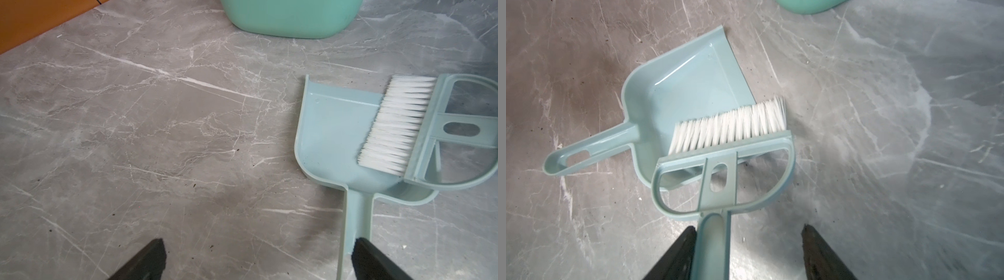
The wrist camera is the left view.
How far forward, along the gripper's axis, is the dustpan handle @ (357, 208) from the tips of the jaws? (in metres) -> about 0.058 m
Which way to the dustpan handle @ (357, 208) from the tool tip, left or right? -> right
